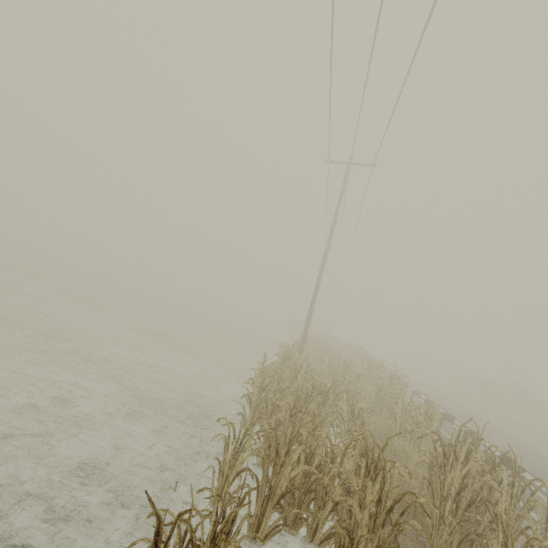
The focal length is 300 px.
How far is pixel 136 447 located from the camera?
545 centimetres

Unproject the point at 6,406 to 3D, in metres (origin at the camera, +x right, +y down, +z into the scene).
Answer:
(-4.76, 2.37, 5.40)

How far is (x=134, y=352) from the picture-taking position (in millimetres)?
10771

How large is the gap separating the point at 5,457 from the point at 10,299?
1043 cm

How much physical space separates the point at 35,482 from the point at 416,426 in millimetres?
8218

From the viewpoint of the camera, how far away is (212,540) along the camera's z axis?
232 centimetres

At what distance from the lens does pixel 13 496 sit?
3726 mm

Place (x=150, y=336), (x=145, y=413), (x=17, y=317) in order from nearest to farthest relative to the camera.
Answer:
(x=145, y=413) < (x=17, y=317) < (x=150, y=336)

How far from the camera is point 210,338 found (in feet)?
58.1

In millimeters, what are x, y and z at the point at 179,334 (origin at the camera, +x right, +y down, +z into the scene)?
(-5109, 3277, 16242)

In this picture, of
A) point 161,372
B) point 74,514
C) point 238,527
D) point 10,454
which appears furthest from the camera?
point 161,372

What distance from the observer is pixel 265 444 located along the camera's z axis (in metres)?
5.76

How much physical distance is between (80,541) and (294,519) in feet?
8.93

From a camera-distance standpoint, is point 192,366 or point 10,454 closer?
point 10,454

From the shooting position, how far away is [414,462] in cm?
681

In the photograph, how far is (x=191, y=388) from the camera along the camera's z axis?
9.13 metres

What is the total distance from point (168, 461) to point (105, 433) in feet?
4.24

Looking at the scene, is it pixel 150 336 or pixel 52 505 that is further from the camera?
pixel 150 336

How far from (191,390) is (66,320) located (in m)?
6.56

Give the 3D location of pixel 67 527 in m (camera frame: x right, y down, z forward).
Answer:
(-2.43, 2.99, 3.55)

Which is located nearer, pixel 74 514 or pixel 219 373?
pixel 74 514
